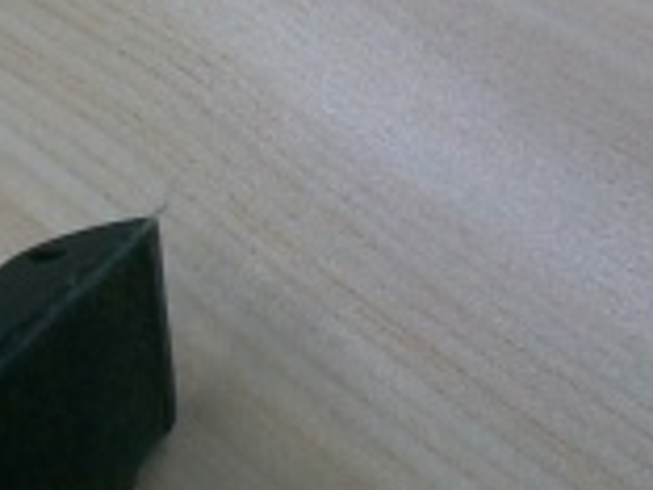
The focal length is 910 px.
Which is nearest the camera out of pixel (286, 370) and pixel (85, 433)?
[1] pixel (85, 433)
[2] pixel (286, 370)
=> 1
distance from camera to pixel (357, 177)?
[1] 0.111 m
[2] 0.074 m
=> 1
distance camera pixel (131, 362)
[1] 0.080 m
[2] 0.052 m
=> 1
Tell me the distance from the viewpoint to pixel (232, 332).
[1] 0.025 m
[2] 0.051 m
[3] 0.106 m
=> 3
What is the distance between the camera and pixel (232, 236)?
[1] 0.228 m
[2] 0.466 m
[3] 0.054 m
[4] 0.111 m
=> 4
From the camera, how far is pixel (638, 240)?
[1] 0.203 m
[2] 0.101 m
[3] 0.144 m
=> 2
